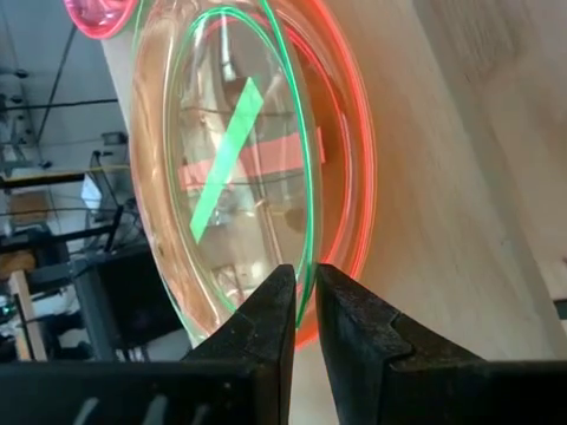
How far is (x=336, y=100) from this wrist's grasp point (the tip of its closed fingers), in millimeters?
61

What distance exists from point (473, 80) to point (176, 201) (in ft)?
0.619

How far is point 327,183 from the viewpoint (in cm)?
13.7

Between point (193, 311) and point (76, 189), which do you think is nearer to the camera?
point (193, 311)

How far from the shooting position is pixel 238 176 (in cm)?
17.5

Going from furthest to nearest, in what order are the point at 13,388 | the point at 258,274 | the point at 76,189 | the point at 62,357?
the point at 76,189 → the point at 62,357 → the point at 258,274 → the point at 13,388

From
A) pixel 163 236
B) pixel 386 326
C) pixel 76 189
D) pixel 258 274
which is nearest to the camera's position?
pixel 386 326

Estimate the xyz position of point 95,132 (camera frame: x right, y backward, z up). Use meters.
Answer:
(-1.412, -2.831, 0.597)

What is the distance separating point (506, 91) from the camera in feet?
0.723

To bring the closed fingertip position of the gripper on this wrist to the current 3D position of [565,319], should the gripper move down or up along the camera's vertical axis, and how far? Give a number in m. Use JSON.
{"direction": "down", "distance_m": 0.042}

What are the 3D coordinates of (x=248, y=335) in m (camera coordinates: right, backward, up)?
(-0.006, -0.064, -0.021)

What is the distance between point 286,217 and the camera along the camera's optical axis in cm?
16.0

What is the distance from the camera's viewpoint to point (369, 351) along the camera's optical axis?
0.068m

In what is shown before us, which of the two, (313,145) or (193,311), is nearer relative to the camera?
(313,145)

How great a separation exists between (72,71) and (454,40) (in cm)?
333.6

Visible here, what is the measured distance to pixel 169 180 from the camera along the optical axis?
7.92 inches

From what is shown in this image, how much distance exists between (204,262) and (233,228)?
0.027 m

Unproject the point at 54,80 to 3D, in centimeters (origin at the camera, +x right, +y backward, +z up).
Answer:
(-196.1, -322.6, 112.9)

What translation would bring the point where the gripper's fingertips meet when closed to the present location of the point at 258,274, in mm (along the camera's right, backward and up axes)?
(-20, -66, -8)

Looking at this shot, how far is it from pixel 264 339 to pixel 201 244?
14.1cm

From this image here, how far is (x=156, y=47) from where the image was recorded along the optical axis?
0.185 metres

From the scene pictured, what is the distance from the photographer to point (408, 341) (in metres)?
0.062

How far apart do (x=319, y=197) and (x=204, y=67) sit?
8.5 cm

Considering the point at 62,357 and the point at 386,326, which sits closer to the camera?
the point at 386,326

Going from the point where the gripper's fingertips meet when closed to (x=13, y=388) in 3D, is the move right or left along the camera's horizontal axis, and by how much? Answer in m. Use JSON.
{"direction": "left", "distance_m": 0.033}

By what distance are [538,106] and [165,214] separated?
211mm

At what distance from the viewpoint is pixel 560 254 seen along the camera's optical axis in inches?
8.56
